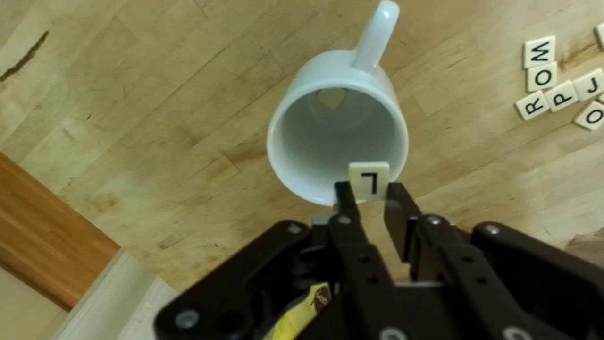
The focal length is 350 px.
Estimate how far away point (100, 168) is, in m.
0.36
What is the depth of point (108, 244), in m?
1.79
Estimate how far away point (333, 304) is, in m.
0.09
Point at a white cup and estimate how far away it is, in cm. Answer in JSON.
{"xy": [338, 136], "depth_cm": 28.6}
